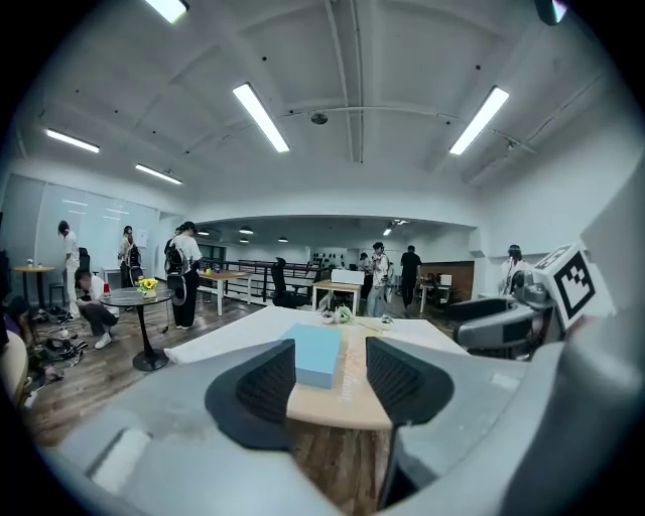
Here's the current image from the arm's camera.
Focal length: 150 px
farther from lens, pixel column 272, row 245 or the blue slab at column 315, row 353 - Pixel column 272, row 245
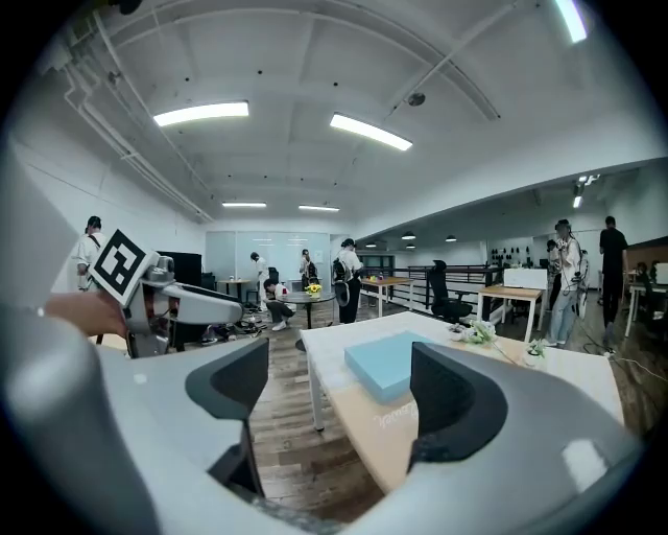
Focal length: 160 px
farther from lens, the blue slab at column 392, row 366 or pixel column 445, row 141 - Pixel column 445, row 141
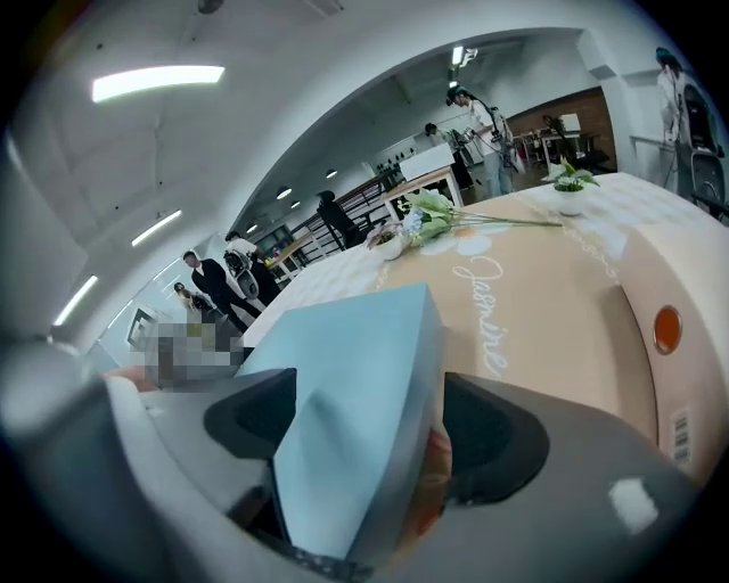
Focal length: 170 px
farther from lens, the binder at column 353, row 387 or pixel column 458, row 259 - Pixel column 458, row 259
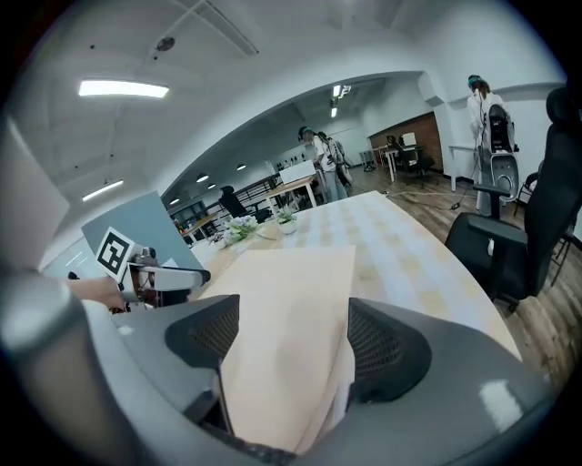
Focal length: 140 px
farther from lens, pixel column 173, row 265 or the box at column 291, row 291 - Pixel column 173, row 265
